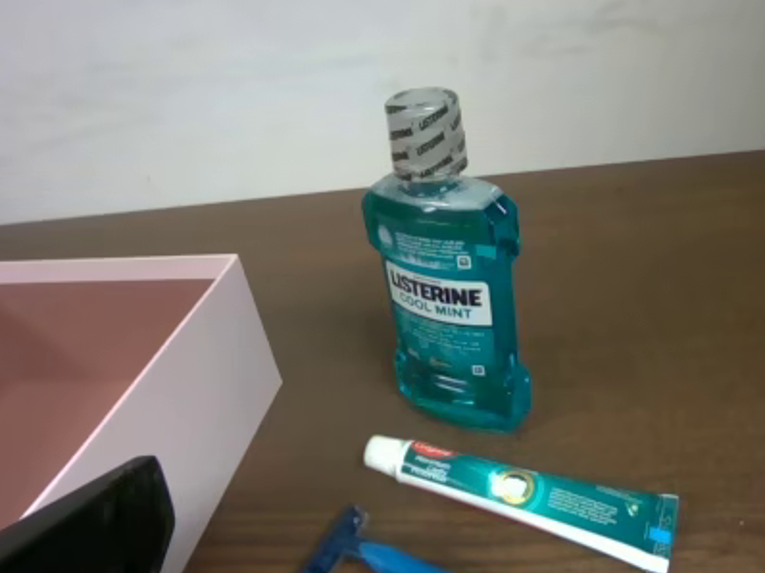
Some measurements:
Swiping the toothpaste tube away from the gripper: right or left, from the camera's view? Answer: right
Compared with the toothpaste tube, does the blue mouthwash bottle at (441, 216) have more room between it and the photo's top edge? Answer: no
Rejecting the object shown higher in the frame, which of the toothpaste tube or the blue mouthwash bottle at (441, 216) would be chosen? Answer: the toothpaste tube
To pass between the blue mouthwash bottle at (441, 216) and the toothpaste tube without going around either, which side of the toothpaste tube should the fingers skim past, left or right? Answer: left
